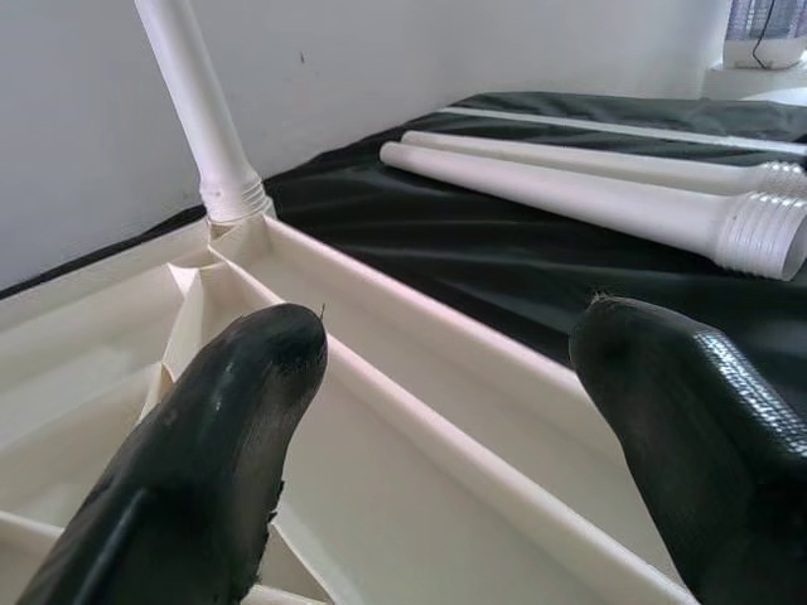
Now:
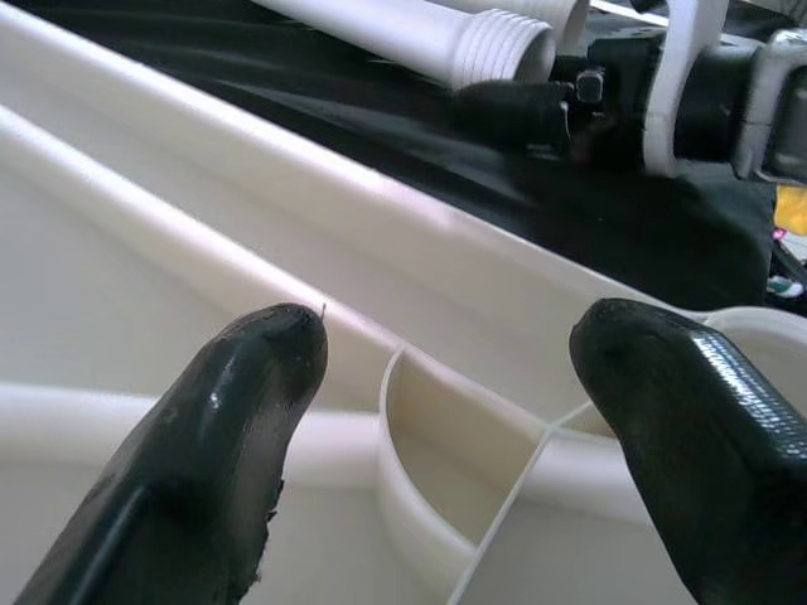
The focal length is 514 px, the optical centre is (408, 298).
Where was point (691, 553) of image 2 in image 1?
on the gripper
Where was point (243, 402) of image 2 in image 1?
on the gripper
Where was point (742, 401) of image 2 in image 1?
on the gripper
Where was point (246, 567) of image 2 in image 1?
on the gripper
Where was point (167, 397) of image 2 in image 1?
on the gripper
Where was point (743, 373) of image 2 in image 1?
on the gripper
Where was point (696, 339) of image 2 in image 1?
on the gripper
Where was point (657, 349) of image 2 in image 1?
on the gripper
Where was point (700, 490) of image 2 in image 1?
on the gripper
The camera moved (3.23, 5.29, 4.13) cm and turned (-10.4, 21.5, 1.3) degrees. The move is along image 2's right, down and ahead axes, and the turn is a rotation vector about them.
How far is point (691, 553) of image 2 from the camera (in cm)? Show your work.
Same point in image 1: it moves with the camera, so can't triangulate
Estimated depth ≈ 6.8 cm
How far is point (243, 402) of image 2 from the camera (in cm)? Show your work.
Same point in image 1: it moves with the camera, so can't triangulate
Estimated depth ≈ 6.6 cm
